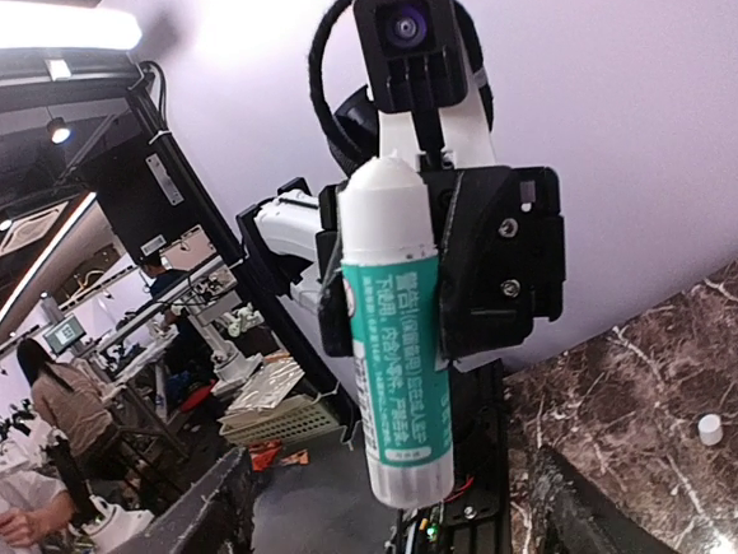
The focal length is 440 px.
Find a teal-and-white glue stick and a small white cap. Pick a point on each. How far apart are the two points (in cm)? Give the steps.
Teal-and-white glue stick: at (389, 248), depth ≈ 9.0 cm
Small white cap: at (711, 432), depth ≈ 31.7 cm
Difference in the image plane ≈ 35.7 cm
Depth difference = 31.7 - 9.0 = 22.7 cm
Distance = √(difference in the image plane² + depth difference²) = √(35.7² + 22.7²) = 42.3 cm
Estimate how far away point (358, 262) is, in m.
0.09
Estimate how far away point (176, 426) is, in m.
3.04
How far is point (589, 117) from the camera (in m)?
0.55
